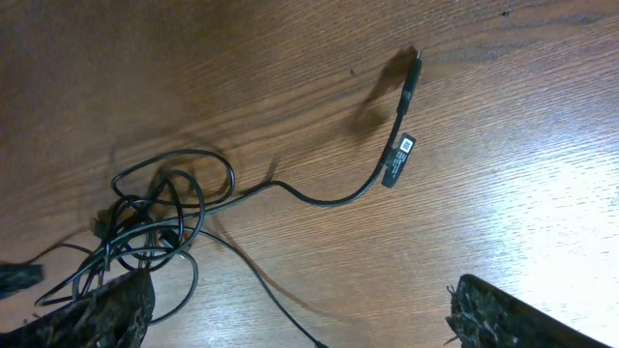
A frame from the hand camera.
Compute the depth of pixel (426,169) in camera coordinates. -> Pixel (426,169) sits about 22.4 centimeters away.
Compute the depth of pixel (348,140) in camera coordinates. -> Pixel (348,140) sits about 22.9 centimeters away.
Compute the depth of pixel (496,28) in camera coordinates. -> Pixel (496,28) sits about 18.8 centimeters away.
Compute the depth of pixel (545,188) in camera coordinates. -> Pixel (545,188) sits about 21.2 centimeters away.
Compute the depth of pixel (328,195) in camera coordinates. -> Pixel (328,195) sits about 24.6 centimeters away.
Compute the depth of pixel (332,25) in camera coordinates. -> Pixel (332,25) sits about 20.6 centimeters away.
